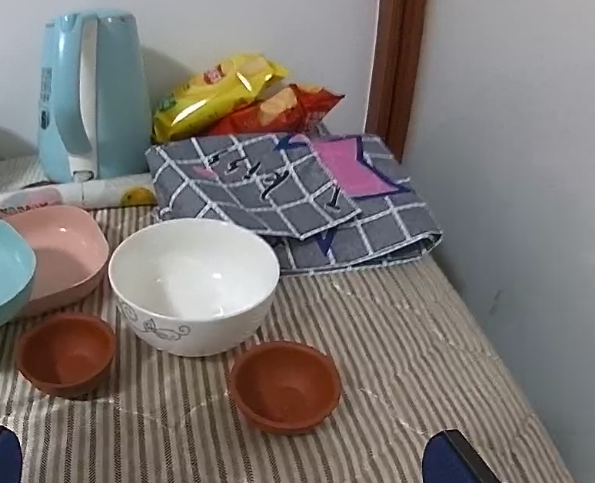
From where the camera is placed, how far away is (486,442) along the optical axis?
12.03 inches

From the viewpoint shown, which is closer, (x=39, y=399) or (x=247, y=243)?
(x=39, y=399)

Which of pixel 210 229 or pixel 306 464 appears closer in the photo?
pixel 306 464

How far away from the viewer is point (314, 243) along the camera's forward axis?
46.2 cm

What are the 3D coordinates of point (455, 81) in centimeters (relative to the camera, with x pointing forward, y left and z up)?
(60.0, -22.1, 22.1)

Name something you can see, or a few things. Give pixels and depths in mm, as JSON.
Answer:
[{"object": "folded checked cloth", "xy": [290, 195], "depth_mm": 486}, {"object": "white bowl", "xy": [194, 283], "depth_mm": 375}, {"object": "blue kettle", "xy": [91, 95], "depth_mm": 464}, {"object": "pink plate", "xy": [68, 249], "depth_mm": 427}]

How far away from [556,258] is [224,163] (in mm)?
369

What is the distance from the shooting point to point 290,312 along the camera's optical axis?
0.393 m

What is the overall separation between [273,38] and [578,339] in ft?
1.837

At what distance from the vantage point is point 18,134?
1.957 feet

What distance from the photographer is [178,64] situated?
63.3cm

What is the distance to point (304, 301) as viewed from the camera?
0.407 meters

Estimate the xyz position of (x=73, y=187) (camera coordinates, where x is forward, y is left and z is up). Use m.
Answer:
(0.472, 0.240, 0.063)

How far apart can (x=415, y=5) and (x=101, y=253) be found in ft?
1.835

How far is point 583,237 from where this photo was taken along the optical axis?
1.374 ft

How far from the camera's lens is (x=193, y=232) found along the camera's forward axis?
15.08 inches

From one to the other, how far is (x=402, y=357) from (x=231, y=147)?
278mm

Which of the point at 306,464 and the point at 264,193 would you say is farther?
the point at 264,193
